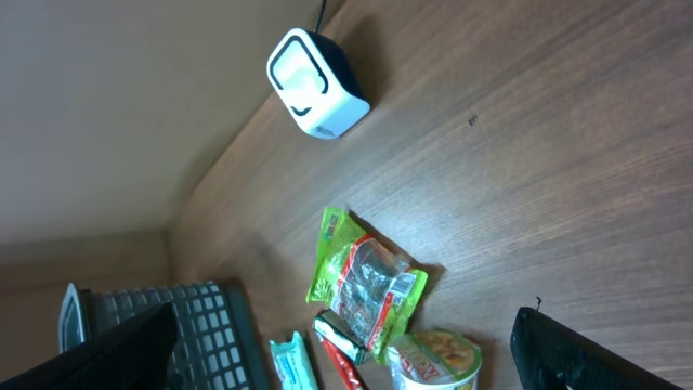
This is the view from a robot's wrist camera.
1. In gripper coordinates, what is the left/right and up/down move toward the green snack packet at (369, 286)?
Right: 3 centimeters / down: 21 centimeters.
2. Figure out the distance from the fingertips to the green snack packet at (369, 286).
About 34 centimeters.
